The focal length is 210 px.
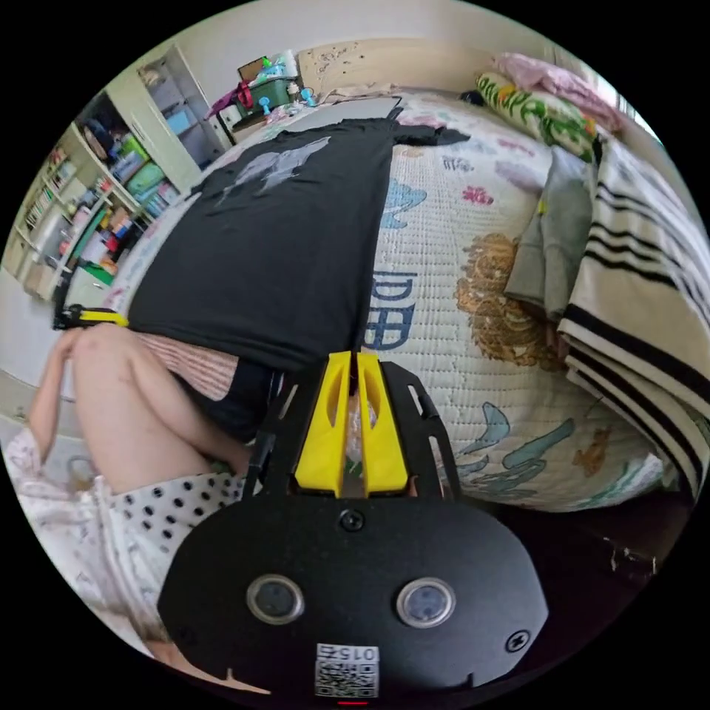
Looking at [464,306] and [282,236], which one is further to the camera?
[282,236]

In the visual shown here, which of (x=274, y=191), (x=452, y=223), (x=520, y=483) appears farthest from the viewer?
(x=274, y=191)

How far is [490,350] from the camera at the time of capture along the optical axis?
20.1 centimetres

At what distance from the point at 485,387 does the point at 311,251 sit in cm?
27.0

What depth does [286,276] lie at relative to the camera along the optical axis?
24.9 centimetres

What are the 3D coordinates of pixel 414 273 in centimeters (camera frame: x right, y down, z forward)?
(7.4, -11.1, 24.2)

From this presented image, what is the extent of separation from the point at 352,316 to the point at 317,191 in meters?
0.265

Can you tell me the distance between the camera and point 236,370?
241 millimetres

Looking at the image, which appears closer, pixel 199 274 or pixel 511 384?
pixel 511 384

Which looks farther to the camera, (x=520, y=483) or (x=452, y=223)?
(x=452, y=223)

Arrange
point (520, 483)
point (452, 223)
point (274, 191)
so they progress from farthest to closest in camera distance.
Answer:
point (274, 191) → point (452, 223) → point (520, 483)

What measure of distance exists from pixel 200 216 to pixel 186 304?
32.7 centimetres

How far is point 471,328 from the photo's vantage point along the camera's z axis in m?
0.213

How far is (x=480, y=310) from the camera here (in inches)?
8.48

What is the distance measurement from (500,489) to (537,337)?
0.189 metres

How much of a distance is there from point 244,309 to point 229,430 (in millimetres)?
168

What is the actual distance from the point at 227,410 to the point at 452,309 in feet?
1.048

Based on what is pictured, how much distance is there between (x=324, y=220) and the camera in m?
0.271

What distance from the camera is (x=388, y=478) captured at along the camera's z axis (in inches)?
2.38

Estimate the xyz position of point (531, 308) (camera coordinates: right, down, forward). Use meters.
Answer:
(0.211, -0.063, 0.192)

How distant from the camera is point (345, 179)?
29.9 centimetres

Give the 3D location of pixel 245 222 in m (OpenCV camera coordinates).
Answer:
(-0.203, -0.257, 0.306)

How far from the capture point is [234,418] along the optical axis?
0.251 metres
